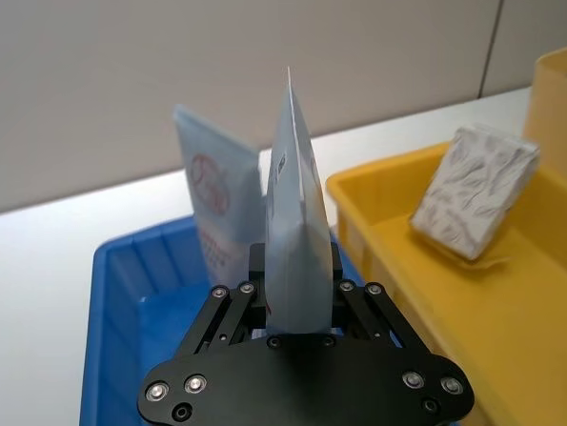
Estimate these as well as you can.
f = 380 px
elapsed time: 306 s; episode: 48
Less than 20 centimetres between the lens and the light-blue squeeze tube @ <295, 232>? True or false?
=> true
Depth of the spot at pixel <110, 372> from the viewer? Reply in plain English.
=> Seen from the camera, the spot at pixel <110, 372> lies at a depth of 23.7 centimetres.
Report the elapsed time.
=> The elapsed time is 306 s.
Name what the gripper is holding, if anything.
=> A pale blue packet
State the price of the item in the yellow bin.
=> Can't tell from the photo.
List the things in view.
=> Black gripper, two pale blue packets, blue bin, yellow bin, white patterned package, white surface, wall
